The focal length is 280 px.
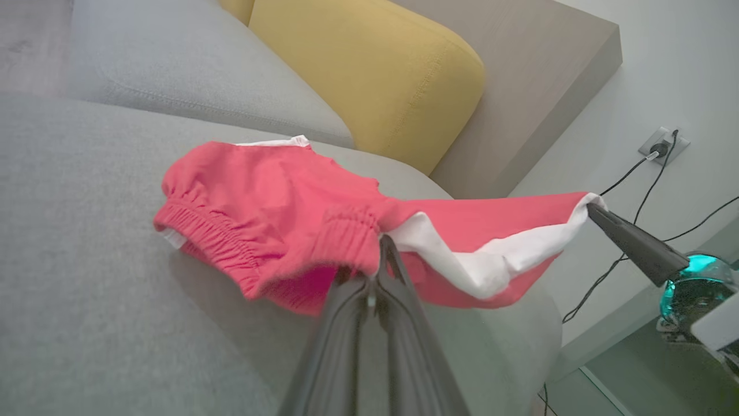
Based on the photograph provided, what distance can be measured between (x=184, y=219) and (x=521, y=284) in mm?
220

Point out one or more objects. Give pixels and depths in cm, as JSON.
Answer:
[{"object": "wall socket", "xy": [664, 145], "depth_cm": 77.5}]

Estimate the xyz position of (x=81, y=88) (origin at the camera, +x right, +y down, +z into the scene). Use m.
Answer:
(-0.452, -0.208, 0.416)

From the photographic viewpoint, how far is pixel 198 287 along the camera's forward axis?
17.9 centimetres

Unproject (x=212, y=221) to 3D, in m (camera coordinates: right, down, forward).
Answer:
(-0.091, 0.000, 0.161)

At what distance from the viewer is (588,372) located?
0.954 m

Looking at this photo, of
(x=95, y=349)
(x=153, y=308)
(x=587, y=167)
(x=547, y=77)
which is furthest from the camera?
(x=587, y=167)

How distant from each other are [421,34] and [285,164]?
61.2 centimetres

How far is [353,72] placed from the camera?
834mm

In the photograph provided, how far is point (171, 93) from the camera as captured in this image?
454 millimetres

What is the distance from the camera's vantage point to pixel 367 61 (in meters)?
0.798

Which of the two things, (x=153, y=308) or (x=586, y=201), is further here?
(x=586, y=201)

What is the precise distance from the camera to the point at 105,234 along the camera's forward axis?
17.2 centimetres

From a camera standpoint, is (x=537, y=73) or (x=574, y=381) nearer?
(x=537, y=73)

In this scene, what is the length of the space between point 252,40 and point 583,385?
1668mm

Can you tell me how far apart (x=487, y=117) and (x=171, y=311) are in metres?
0.948

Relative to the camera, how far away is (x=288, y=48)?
3.510 feet

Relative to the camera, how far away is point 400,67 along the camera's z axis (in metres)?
0.726
